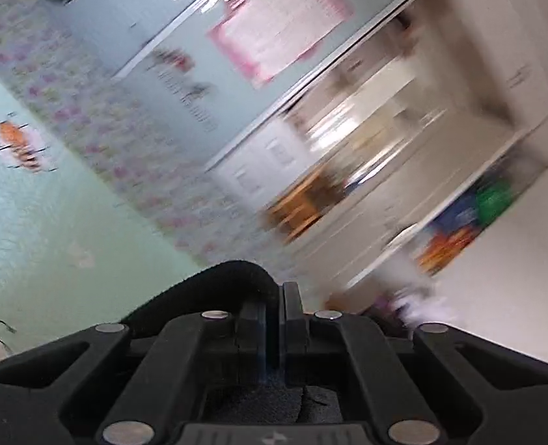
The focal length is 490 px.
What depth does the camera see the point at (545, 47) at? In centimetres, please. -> approximately 272.1 centimetres
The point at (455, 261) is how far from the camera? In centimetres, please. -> approximately 296.7 centimetres
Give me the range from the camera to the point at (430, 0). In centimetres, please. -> approximately 275.3 centimetres
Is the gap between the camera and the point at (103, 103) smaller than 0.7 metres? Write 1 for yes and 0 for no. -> 0
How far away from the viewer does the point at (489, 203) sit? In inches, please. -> approximately 118.0 inches
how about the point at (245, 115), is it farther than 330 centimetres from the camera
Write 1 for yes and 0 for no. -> 0
